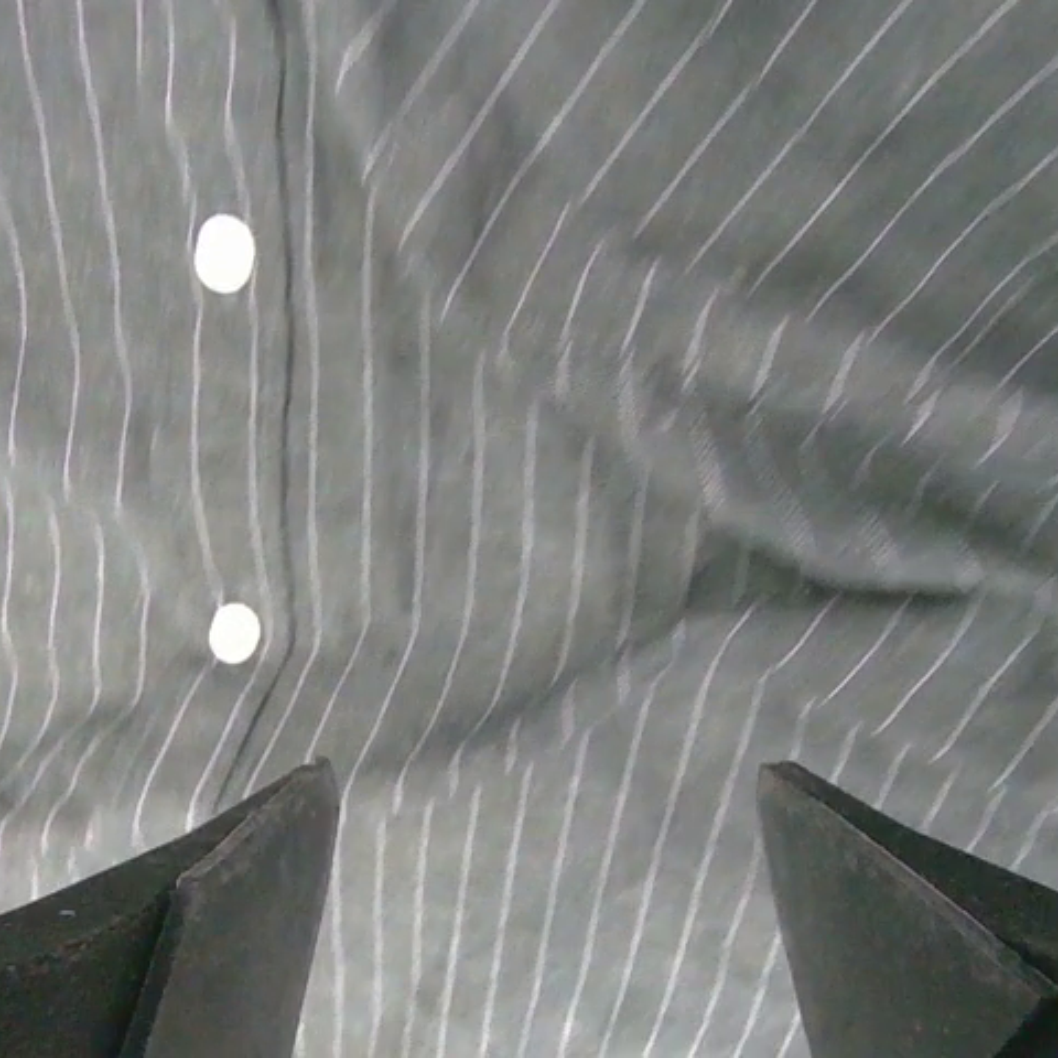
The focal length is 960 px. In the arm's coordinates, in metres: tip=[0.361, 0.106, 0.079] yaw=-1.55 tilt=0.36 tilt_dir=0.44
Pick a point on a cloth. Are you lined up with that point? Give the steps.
Cloth: pixel (713, 331)
Where the gripper would land: (589, 604)
Error right in the picture ~ 0.022 m
Error up in the picture ~ 0.057 m
Picture right, in the arm's axes = (cos(yaw), sin(yaw)) = (cos(-1.55), sin(-1.55)) = (0.021, -1.000)
Picture up, in the arm's axes = (-sin(yaw), cos(yaw)) = (1.000, 0.021)
Move = error right * picture right + error up * picture up = 0.022 * (0.021, -1.000) + 0.057 * (1.000, 0.021) = (0.057, -0.021) m
Target = tip + move = (0.361, 0.106) + (0.057, -0.021) = (0.418, 0.085) m
Distance to move = sqrt(0.057**2 + (-0.021)**2) = 0.061 m
Lined up (within 0.02 m)? 0.061 >= 0.02, so no
